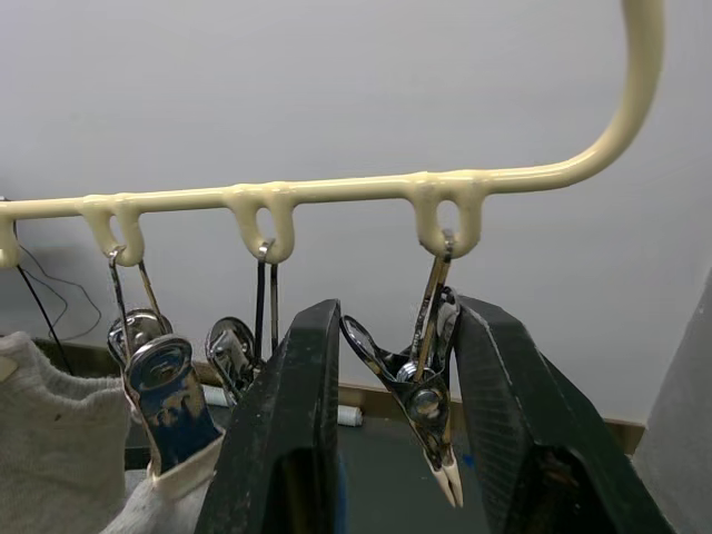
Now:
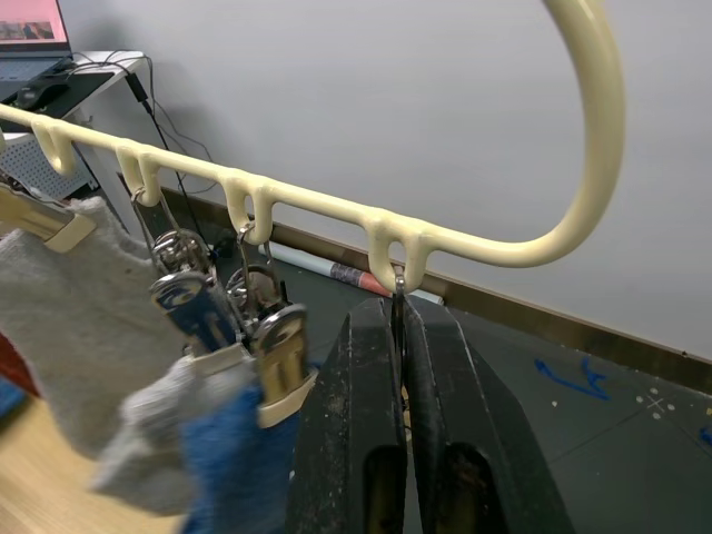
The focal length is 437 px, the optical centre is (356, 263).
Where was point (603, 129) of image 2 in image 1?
moved
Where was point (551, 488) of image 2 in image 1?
on the gripper
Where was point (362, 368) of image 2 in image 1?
on the gripper
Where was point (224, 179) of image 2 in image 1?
moved
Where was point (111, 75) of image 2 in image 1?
out of view
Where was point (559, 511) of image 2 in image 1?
on the gripper
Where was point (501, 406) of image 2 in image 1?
on the gripper
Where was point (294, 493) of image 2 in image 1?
on the gripper
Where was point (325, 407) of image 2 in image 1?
on the gripper
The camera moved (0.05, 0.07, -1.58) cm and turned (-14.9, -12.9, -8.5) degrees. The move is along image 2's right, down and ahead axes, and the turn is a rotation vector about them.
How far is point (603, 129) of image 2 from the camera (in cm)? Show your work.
Same point in image 1: it moved, so can't triangulate
Estimated depth ≈ 8.7 cm
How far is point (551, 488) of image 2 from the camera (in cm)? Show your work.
Same point in image 1: it moves with the camera, so can't triangulate
Estimated depth ≈ 5.9 cm
